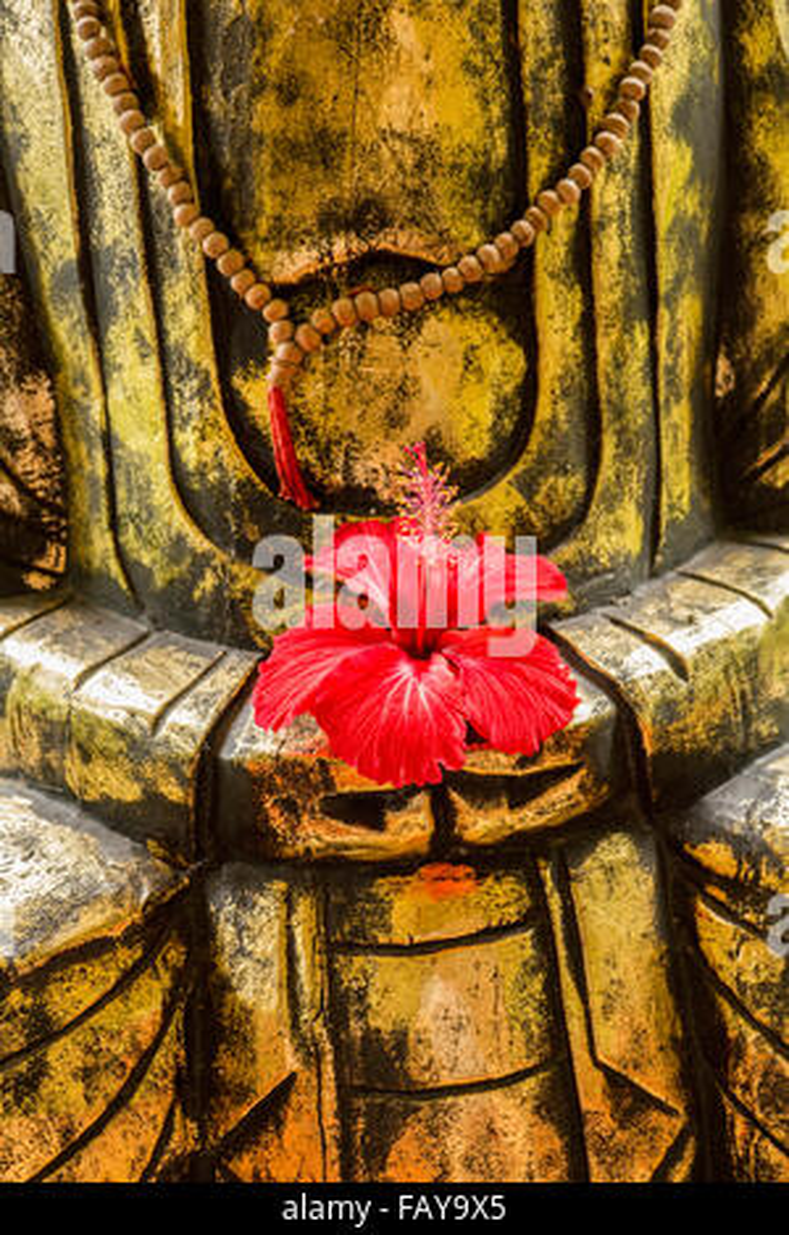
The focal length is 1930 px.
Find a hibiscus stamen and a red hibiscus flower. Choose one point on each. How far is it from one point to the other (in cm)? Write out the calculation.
Hibiscus stamen: pixel (424, 497), depth ≈ 68.0 cm
Red hibiscus flower: pixel (419, 650), depth ≈ 66.5 cm
Difference in the image plane ≈ 5.4 cm
Depth difference = 68.0 - 66.5 = 1.5 cm
Straight-line distance = √(difference in the image plane² + depth difference²) = √(5.4² + 1.5²) = 5.6 cm
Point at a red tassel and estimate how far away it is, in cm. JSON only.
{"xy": [287, 455], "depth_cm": 70.8}
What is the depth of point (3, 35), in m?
0.73
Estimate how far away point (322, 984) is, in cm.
70.5
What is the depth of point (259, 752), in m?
0.69
